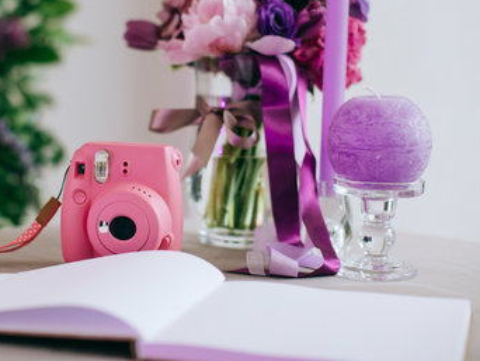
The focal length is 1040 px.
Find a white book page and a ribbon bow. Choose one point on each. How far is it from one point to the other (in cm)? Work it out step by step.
White book page: pixel (79, 290), depth ≈ 82.6 cm
Ribbon bow: pixel (211, 127), depth ≈ 112.4 cm
Gap in the image plane ≈ 17.5 cm
Depth gap = 112.4 − 82.6 = 29.8 cm
Total distance = √(gap in the image plane² + depth gap²) = √(17.5² + 29.8²) = 34.6 cm
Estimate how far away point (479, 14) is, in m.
1.52
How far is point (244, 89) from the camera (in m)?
1.13
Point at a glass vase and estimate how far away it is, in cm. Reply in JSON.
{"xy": [229, 163], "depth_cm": 115.1}
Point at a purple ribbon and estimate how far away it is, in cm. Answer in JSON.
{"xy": [278, 163], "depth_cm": 107.6}
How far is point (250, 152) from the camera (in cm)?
114.8
